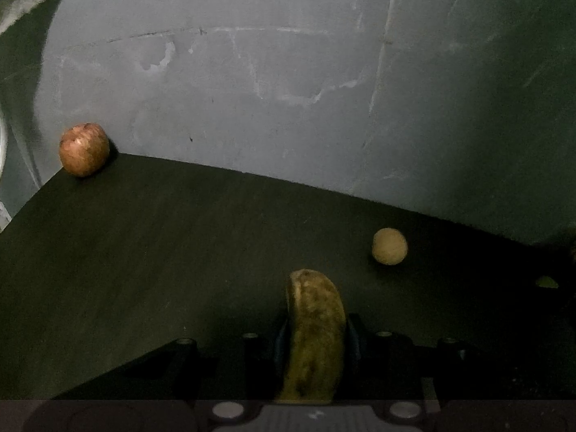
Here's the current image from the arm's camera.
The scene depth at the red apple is 23.6 cm.
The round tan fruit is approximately 2.7 cm in width.
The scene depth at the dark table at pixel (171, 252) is 21.3 cm.
